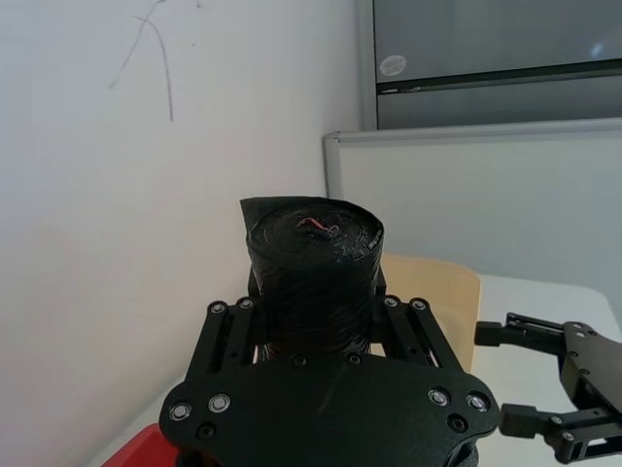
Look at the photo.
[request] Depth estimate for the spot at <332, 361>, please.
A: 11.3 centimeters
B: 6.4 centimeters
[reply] A: 11.3 centimeters
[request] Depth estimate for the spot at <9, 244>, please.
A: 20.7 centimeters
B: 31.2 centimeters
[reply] B: 31.2 centimeters
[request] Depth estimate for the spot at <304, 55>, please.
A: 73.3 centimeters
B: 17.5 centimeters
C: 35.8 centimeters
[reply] A: 73.3 centimeters
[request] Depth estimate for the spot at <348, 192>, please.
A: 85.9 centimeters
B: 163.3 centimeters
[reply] A: 85.9 centimeters
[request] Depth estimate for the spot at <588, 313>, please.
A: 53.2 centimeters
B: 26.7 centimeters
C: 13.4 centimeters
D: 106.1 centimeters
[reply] A: 53.2 centimeters
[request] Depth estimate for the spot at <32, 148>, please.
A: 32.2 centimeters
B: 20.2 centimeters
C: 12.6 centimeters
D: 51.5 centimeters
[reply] A: 32.2 centimeters
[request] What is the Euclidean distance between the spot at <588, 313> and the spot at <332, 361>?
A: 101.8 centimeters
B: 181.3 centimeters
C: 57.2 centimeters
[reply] C: 57.2 centimeters
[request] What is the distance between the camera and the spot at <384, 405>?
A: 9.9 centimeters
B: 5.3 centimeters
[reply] A: 9.9 centimeters
